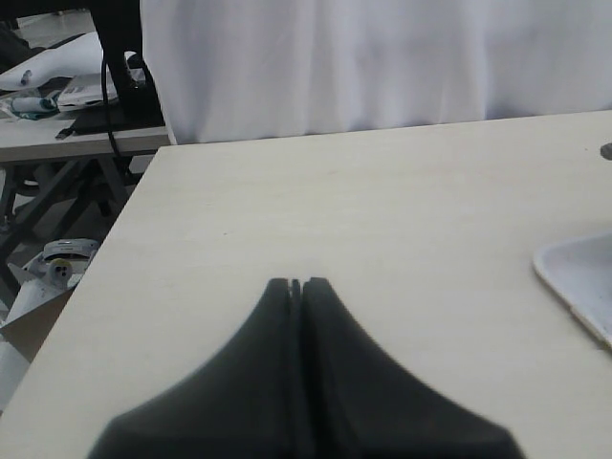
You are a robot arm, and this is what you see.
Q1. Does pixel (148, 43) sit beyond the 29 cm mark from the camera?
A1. Yes.

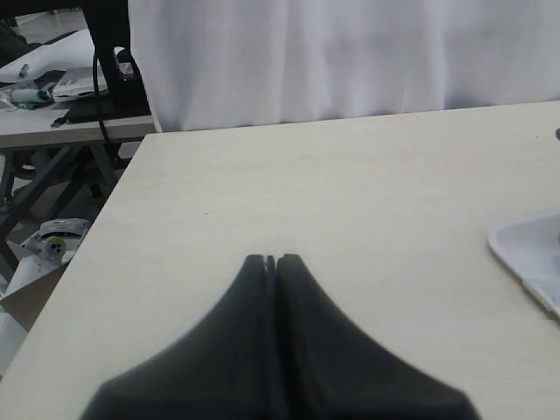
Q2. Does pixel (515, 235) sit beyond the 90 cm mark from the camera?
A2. No.

